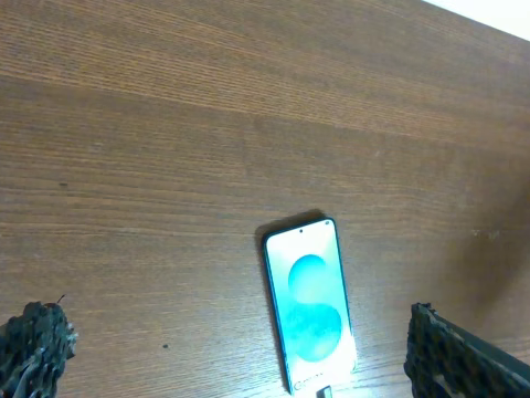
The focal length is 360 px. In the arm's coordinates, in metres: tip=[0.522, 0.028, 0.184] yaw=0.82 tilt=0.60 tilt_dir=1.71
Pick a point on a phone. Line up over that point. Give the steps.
Phone: pixel (301, 248)
Going straight down, the gripper lands at: (141, 243)
Error right in the image ~ 0.137 m
Error up in the image ~ -0.008 m
Image right, in the arm's axes = (cos(yaw), sin(yaw)) = (cos(0.82), sin(0.82)) = (0.682, 0.731)
Image up, in the arm's axes = (-sin(yaw), cos(yaw)) = (-0.731, 0.682)
Move = error right * image right + error up * image up = 0.137 * (0.682, 0.731) + (-0.008) * (-0.731, 0.682) = (0.099, 0.095) m
New position = tip + move = (0.522, 0.028) + (0.099, 0.095) = (0.621, 0.123) m
Distance to move = sqrt(0.099**2 + 0.095**2) = 0.137 m
Lined up already (within 0.02 m)? 0.137 >= 0.02, so no
